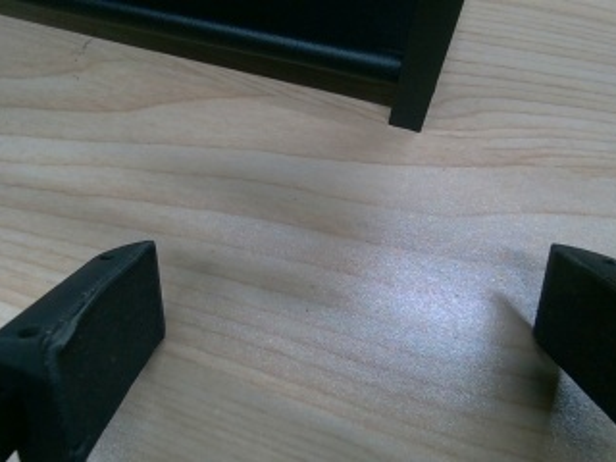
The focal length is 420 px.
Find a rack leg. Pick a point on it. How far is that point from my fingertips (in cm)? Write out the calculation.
Where the fingertips would meet: at (344, 255), depth ≈ 11.2 cm
Rack leg: at (414, 95), depth ≈ 14.7 cm
Forward = object depth - fingertip depth = 14.7 - 11.2 = 3.5 cm
Right of the fingertips ≈ 2.8 cm
Down from the fingertips ≈ -5.4 cm
Total distance = sqrt(forward^2 + right^2 + down^2) = sqrt(3.5^2 + 2.8^2 + (-5.4)^2) = 7.0 cm
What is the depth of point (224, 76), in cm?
17.4
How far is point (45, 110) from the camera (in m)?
0.167
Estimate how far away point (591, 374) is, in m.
0.080
